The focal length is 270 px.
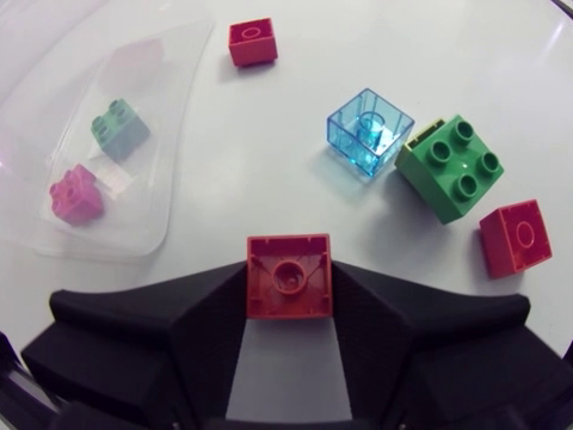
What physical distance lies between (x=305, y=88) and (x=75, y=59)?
1.098 ft

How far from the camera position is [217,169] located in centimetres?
14.4

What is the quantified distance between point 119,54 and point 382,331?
321mm

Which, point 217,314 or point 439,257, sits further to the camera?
point 439,257

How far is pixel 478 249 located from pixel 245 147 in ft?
0.45

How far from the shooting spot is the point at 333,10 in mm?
191

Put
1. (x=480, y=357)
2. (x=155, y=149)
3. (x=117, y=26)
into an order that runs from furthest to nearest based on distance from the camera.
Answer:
(x=117, y=26) → (x=155, y=149) → (x=480, y=357)

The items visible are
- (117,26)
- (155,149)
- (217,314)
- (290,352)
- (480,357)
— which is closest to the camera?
(480,357)

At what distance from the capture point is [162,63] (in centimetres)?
18.8

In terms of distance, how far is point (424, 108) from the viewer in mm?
144

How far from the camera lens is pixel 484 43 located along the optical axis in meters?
0.17

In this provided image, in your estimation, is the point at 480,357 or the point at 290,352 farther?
the point at 290,352

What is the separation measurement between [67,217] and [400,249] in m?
0.20

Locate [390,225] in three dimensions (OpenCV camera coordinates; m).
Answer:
(0.050, 0.005, 0.123)

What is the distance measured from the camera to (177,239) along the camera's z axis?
13.2cm

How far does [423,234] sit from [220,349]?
4.06 inches

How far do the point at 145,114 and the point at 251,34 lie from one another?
0.10 metres

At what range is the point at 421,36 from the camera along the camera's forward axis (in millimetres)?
170

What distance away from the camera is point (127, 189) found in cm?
14.6

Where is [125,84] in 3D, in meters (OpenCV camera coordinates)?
(-0.141, -0.111, 0.186)

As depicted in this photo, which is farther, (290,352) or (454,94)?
(454,94)

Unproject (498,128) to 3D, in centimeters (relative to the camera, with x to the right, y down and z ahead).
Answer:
(14.2, -5.5, 13.3)

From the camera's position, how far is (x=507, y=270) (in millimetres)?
91
